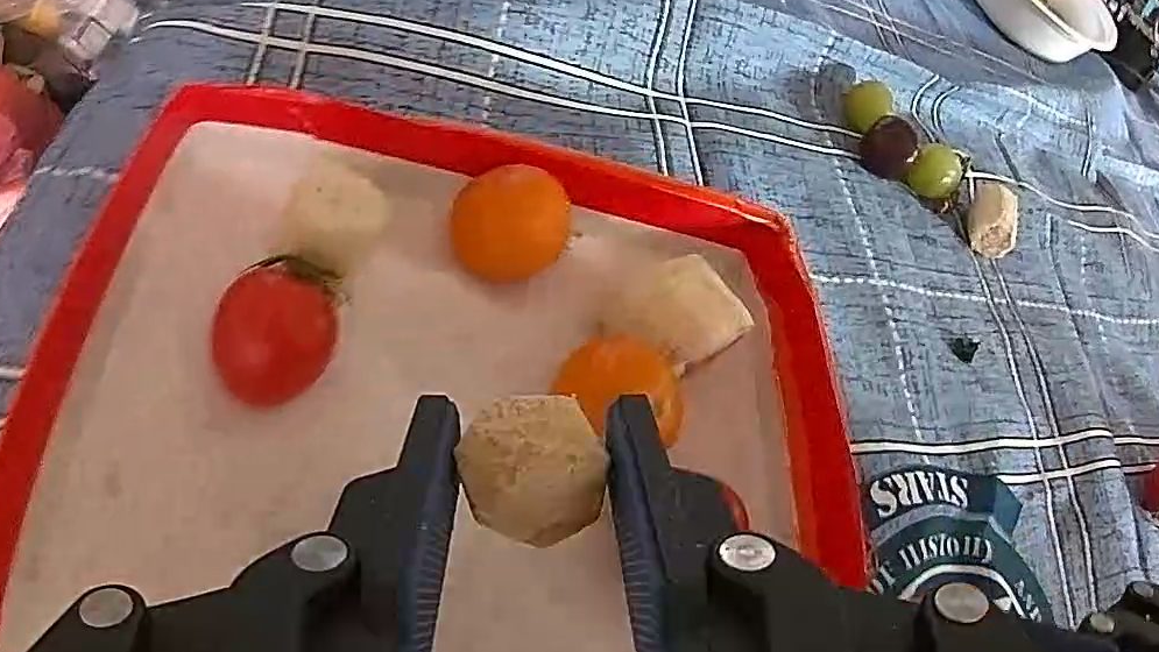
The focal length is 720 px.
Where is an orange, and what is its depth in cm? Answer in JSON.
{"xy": [510, 217], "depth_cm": 19.8}
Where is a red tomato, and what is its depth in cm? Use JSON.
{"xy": [277, 321], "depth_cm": 15.9}
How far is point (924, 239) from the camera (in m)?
0.282
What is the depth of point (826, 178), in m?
0.288
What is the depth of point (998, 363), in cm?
25.0
